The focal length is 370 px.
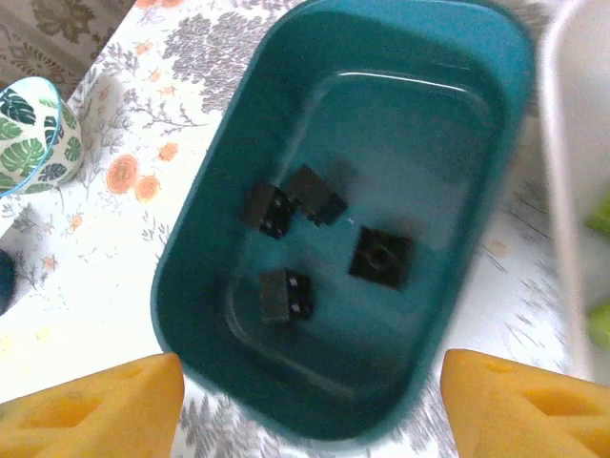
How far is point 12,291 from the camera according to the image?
0.367m

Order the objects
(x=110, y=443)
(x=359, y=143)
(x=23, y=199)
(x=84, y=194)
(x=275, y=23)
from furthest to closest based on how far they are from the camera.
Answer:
(x=23, y=199)
(x=84, y=194)
(x=359, y=143)
(x=275, y=23)
(x=110, y=443)

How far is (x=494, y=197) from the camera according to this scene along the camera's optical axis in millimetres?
165

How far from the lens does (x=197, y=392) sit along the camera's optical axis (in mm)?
268

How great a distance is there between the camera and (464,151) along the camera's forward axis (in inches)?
9.30

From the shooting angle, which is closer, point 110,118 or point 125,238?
point 125,238

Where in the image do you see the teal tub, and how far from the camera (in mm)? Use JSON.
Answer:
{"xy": [195, 259], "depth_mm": 244}

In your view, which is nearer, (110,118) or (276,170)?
(276,170)

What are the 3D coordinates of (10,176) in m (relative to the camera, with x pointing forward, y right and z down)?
(0.372, -0.301, -0.052)

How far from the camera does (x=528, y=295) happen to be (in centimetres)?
20.8

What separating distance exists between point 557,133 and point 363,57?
145mm

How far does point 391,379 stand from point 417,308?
44 mm

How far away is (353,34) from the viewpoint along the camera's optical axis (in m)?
0.246

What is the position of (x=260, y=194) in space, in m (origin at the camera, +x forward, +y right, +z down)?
(0.249, -0.031, -0.023)

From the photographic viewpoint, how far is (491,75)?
217 mm

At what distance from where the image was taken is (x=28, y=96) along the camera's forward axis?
0.365 m

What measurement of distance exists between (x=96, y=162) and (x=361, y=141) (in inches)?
10.68

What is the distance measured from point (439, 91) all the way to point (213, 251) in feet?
0.618
